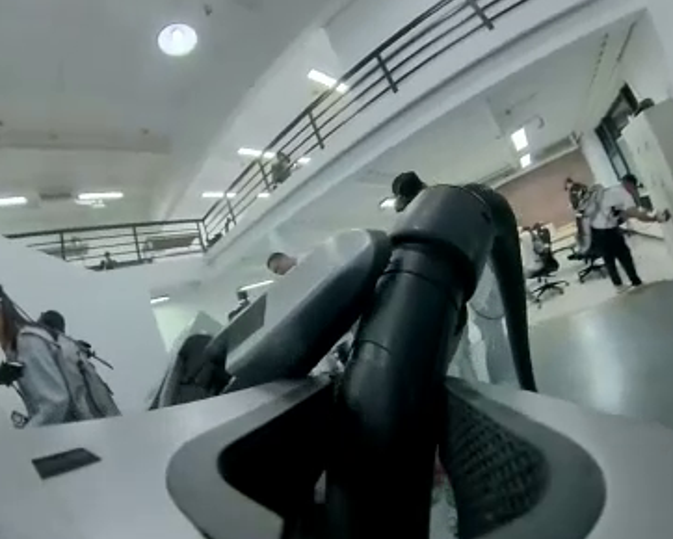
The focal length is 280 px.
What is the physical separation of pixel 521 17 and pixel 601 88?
265.1cm

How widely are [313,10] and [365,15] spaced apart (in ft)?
2.851

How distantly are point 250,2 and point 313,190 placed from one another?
3.096m

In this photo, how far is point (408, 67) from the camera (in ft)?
8.795

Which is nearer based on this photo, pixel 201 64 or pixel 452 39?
pixel 452 39

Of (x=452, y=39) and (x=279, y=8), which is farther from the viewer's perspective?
(x=279, y=8)

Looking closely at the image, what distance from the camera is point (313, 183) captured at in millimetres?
3616

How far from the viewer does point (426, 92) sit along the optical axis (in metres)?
2.379

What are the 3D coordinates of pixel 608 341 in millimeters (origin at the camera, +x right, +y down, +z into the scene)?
(1827, 549, 1385)

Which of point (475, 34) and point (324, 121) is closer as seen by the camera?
point (475, 34)

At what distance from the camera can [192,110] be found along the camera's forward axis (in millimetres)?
4798

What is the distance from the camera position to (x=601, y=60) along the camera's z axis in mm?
2078

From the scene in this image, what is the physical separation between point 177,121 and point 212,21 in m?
2.268

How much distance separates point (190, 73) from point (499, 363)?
19.322 ft

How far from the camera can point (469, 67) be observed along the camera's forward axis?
2.086 m

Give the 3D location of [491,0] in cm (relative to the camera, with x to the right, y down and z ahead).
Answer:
(153.2, -281.6, 189.1)

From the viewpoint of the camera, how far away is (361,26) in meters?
2.984

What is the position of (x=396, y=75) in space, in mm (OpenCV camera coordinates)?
(652, -2278, 2790)

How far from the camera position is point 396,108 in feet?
8.552

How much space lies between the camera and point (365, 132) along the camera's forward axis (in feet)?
9.544

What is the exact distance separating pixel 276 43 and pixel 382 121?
2700 mm
